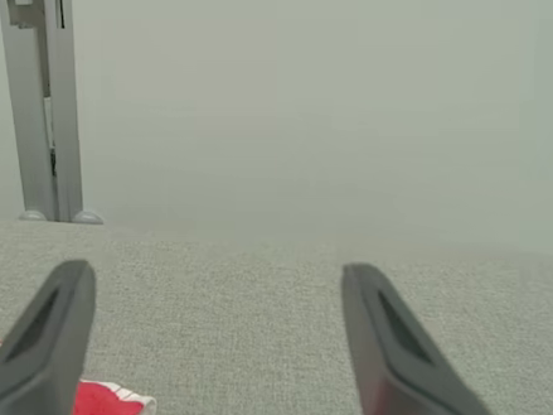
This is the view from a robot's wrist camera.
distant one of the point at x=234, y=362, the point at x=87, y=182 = The point at x=87, y=182.
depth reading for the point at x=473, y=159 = 78cm.
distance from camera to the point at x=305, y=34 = 70cm.
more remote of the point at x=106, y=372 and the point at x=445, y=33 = The point at x=445, y=33.
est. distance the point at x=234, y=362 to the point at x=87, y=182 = 50cm.
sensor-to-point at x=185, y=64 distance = 71cm.
